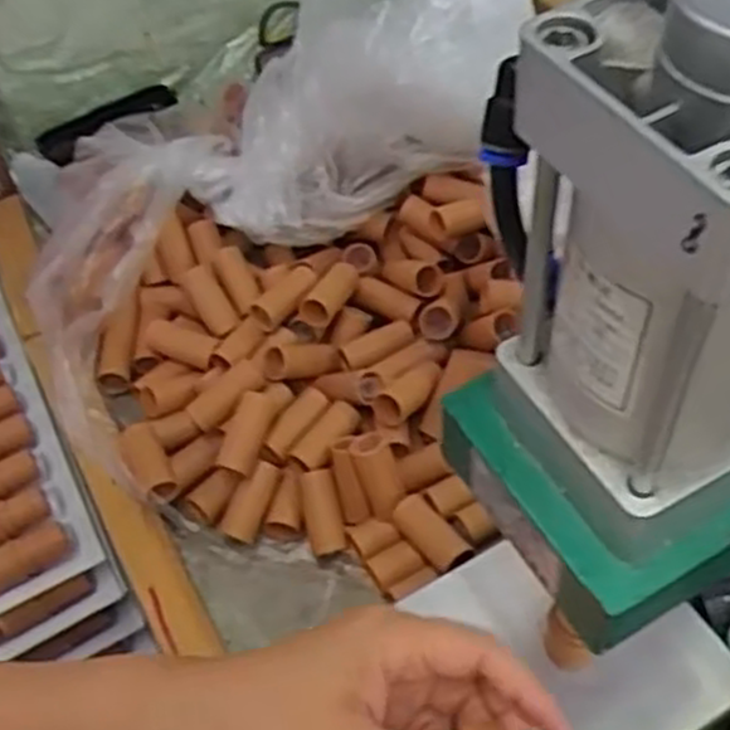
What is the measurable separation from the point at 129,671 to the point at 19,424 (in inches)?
11.24

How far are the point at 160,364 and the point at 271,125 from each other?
16.7 cm

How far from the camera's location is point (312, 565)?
0.537 m

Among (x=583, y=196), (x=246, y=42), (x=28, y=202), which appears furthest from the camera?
(x=246, y=42)

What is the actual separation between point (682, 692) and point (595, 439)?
0.708 feet

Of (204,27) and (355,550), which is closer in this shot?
(355,550)

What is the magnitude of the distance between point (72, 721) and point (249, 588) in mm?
149

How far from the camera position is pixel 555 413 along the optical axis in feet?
0.952

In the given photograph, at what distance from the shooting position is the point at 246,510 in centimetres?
53.9

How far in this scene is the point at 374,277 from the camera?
617mm

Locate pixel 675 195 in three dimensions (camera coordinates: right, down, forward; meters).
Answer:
(0.061, -0.033, 0.188)

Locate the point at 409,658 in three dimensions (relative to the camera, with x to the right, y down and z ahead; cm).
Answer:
(1.7, 11.1, 36.5)

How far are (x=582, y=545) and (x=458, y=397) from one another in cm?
6.6

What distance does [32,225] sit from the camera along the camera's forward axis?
2.285 feet

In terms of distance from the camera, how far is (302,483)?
539 millimetres

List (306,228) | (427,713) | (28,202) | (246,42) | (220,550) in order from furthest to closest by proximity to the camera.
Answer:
(246,42) > (28,202) > (306,228) > (220,550) > (427,713)

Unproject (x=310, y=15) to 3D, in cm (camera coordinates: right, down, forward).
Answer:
(-3.5, -22.6, 61.9)

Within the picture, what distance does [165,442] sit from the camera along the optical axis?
0.571m

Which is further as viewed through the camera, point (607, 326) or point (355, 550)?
point (355, 550)

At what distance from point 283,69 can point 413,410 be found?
24.2 cm

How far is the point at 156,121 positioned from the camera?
0.684 m

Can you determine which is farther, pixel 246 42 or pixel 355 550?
pixel 246 42

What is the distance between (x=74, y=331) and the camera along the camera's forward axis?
0.583 meters
